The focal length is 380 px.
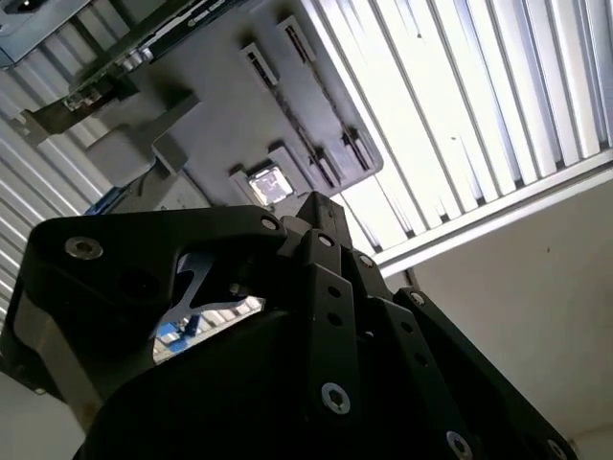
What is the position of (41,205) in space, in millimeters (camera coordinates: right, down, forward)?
(-283, -25, 403)

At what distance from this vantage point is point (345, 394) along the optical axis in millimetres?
64

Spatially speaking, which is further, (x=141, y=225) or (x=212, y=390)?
(x=141, y=225)

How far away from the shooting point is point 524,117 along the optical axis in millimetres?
348

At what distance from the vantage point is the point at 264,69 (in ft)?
0.999

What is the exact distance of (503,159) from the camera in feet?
1.212

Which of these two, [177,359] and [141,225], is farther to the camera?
[141,225]

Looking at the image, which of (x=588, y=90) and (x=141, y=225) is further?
(x=588, y=90)

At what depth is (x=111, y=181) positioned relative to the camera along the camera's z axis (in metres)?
0.228

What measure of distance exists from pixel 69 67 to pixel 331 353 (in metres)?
0.372

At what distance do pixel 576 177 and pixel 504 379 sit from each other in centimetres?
38.0

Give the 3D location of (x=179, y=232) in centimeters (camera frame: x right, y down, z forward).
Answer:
(-3.0, 0.1, 9.0)

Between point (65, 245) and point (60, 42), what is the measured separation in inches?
13.29

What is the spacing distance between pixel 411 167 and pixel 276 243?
0.296 m

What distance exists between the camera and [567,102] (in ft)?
1.116

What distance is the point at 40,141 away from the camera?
234 millimetres

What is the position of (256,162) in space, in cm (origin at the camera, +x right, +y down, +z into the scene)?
(-4.8, -6.4, 36.5)

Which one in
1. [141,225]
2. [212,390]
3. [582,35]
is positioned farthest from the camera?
[582,35]

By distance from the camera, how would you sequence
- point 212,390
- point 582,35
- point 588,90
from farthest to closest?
1. point 588,90
2. point 582,35
3. point 212,390

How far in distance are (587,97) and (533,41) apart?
0.252 ft

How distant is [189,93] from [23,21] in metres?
0.131

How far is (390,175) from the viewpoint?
38.0 centimetres

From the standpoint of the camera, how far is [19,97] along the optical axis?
0.343 meters
